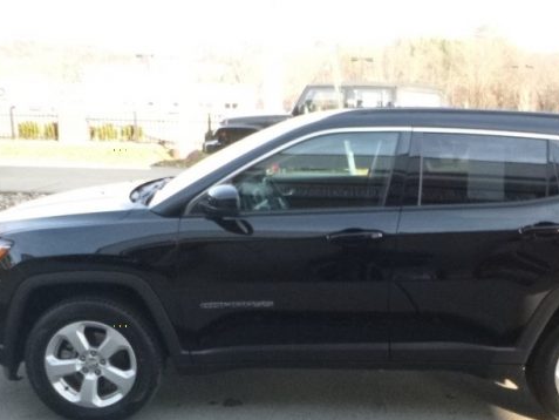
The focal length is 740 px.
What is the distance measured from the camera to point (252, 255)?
408cm

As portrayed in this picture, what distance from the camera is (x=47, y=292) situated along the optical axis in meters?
4.27

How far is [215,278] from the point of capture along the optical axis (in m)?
4.10

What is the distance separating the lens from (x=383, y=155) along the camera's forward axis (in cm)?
418

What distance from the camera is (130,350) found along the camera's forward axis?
4200 mm

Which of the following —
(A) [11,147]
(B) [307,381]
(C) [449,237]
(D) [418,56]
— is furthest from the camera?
(D) [418,56]

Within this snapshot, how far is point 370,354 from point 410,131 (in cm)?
128

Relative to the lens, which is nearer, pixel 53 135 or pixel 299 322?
pixel 299 322

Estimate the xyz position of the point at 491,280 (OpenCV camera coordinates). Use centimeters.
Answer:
(118, 39, 401)

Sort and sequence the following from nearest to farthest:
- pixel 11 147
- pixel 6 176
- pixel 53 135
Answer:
pixel 6 176 → pixel 11 147 → pixel 53 135

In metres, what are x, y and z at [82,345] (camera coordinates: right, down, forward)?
(-1.09, 0.76, 4.19)

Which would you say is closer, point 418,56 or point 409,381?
point 409,381

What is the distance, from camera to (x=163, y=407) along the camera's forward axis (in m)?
4.49

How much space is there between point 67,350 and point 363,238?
179 centimetres

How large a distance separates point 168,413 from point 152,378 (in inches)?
12.9

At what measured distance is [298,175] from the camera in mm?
4230

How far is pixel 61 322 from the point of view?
4.18 meters

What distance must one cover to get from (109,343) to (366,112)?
1.96 m

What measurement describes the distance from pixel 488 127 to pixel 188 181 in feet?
5.72

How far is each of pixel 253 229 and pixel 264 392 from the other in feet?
4.00

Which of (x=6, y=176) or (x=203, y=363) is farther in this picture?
(x=6, y=176)

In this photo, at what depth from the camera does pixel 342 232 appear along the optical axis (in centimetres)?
404

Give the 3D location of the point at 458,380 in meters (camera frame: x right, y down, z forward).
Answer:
(1.22, 1.16, 4.89)
